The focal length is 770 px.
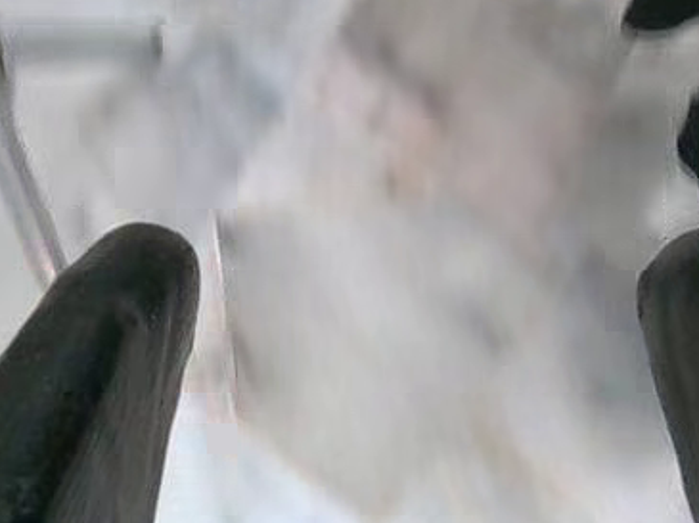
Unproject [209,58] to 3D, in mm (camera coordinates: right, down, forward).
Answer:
(-156, -228, 870)

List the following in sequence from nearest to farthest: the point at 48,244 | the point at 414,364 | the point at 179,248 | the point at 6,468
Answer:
the point at 6,468 < the point at 179,248 < the point at 48,244 < the point at 414,364

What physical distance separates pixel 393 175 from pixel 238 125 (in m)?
0.180

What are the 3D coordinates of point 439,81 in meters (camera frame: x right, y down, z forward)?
(0.098, -0.194, 0.833)

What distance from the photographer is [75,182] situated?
84.1 centimetres

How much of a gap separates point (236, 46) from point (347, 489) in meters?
0.494

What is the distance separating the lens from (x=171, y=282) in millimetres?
91

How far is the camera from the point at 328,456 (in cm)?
70.7

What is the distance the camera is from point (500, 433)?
69.4 cm

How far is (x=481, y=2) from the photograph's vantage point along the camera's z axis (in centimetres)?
85.6

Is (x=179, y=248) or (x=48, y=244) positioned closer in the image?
(x=179, y=248)

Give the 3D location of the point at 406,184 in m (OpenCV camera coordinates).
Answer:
(0.060, -0.079, 0.795)

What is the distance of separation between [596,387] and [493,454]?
0.366 feet

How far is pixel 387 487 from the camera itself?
0.691 meters

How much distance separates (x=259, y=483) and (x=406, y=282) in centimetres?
23.2

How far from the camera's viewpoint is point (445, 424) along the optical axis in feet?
2.305

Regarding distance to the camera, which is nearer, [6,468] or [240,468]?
[6,468]

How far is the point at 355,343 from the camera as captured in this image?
2.426 ft

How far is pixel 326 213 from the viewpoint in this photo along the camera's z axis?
0.793 meters

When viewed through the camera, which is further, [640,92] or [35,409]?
[640,92]

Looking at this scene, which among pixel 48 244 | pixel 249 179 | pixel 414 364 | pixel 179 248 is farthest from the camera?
pixel 249 179

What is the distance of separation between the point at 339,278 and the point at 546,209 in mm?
217
